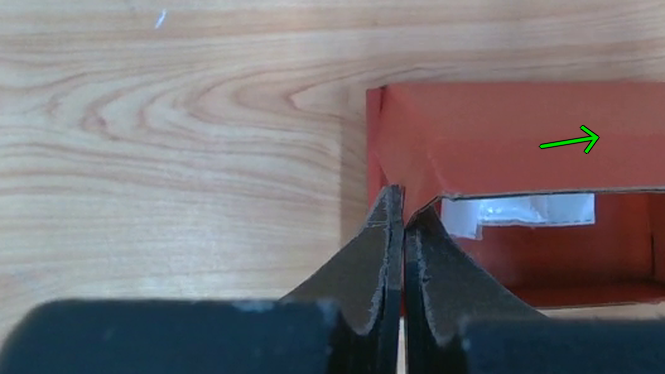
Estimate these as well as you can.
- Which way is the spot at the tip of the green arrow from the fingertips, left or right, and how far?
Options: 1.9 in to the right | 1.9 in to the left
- 1.9 in to the right
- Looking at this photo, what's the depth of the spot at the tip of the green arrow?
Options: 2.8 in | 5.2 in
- 5.2 in
